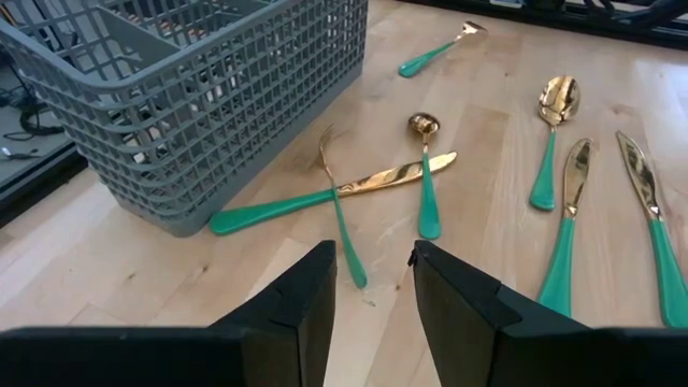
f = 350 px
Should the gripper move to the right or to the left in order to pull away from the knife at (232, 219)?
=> Right.
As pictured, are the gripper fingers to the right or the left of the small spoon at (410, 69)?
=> Left.
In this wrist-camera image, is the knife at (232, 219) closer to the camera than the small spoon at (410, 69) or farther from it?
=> Closer.
